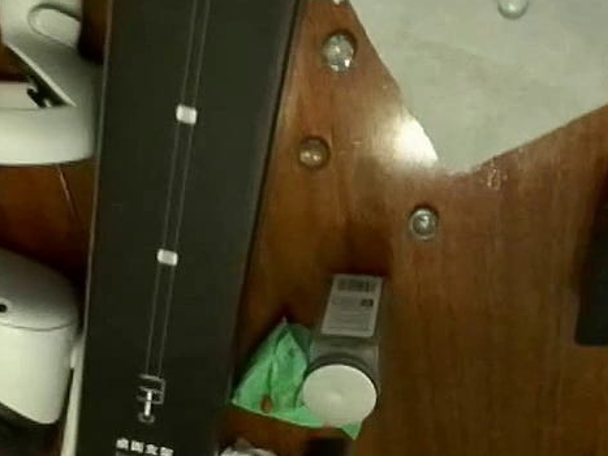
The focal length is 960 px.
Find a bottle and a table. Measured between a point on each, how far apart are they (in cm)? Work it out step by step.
Bottle: at (349, 345), depth ≈ 53.7 cm
Table: at (492, 394), depth ≈ 65.8 cm
Difference across the image ≈ 9.5 cm
Depth difference = 65.8 - 53.7 = 12.1 cm
Distance = √(difference across the image² + depth difference²) = √(9.5² + 12.1²) = 15.4 cm
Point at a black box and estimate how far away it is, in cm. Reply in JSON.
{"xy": [192, 185], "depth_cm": 50.5}
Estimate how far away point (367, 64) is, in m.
0.53
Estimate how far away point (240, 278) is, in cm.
53.8
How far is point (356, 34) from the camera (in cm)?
52.1
